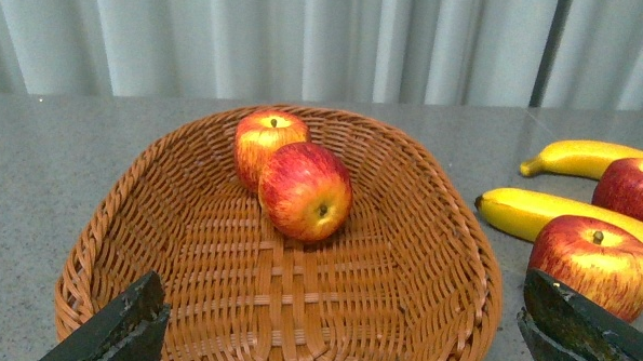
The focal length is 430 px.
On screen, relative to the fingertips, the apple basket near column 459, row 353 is lower.
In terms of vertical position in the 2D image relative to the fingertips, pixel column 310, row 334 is further down.
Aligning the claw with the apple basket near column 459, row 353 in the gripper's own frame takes 6 centimeters to the right and 8 centimeters down.
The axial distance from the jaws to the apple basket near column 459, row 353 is 4 centimeters.
